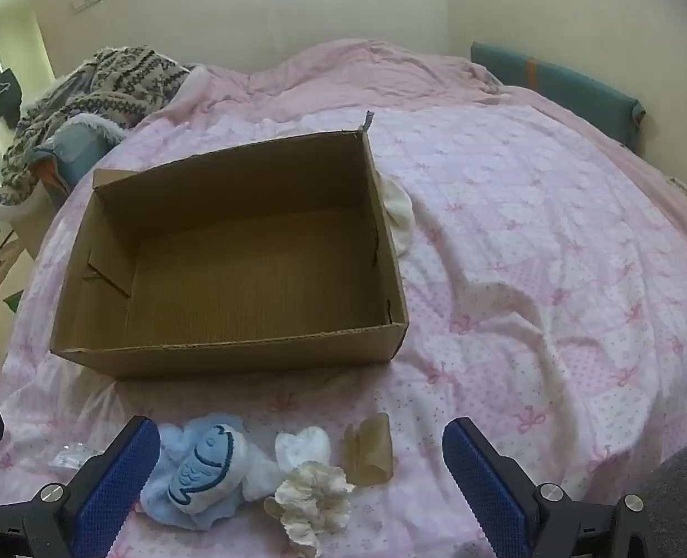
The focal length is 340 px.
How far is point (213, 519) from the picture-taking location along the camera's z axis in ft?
0.549

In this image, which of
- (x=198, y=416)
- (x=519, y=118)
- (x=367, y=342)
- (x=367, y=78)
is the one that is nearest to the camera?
(x=367, y=342)

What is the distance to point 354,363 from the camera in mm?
278

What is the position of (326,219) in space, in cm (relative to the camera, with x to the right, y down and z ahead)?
(-1.7, -6.5, 37.0)

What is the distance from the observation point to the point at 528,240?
15.31 inches

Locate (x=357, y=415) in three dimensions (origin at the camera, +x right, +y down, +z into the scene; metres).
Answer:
(0.012, 0.102, 0.244)

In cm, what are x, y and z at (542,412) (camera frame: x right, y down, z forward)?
(15.8, 9.6, 21.8)

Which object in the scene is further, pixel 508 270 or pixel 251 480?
pixel 508 270

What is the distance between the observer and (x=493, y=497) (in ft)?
0.224

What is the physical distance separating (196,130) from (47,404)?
2.779ft

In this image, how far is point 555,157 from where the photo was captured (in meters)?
0.622

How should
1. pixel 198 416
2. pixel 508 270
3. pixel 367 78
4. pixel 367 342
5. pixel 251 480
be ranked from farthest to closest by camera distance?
pixel 367 78, pixel 508 270, pixel 198 416, pixel 367 342, pixel 251 480

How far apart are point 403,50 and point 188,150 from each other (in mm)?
1156

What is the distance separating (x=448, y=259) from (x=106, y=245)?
1.241 feet

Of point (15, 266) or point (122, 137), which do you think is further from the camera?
point (15, 266)

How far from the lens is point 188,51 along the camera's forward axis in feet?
4.251

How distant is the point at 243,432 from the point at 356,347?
0.348ft

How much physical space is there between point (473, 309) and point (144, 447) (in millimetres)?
317

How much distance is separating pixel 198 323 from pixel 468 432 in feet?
0.950

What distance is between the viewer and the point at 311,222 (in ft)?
1.208

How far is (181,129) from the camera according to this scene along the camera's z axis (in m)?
0.818

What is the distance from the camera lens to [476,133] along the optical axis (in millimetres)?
718

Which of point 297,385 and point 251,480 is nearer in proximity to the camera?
point 251,480
